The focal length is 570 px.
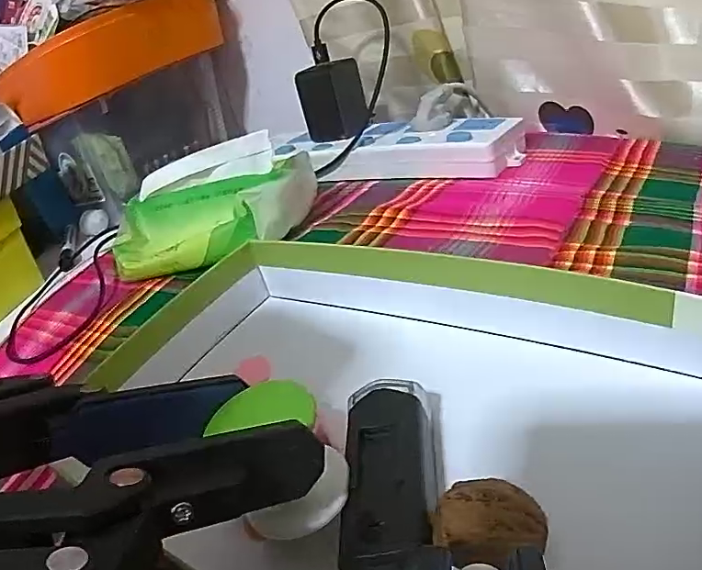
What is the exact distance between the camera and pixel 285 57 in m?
0.584

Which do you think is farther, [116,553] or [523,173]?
[523,173]

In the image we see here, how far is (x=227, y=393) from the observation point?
0.156 metres

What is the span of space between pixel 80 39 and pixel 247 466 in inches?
19.29

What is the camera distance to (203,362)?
0.873 feet

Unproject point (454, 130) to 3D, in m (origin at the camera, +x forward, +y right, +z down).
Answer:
(0.418, 0.073, -0.120)

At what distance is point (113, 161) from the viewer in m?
0.534

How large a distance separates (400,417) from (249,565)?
67 mm

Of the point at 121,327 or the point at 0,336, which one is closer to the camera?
the point at 121,327

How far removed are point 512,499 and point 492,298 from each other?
0.098 metres

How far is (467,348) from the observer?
8.64 inches

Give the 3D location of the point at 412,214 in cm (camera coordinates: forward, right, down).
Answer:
(35.3, 3.7, -4.5)

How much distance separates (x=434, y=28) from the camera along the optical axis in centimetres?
45.0

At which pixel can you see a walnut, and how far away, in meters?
(491, 514), 0.127 meters

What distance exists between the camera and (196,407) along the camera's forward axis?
5.93 inches

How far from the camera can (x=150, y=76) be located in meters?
0.527

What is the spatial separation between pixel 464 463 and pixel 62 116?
1.677ft

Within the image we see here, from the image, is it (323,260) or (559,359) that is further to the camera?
(323,260)
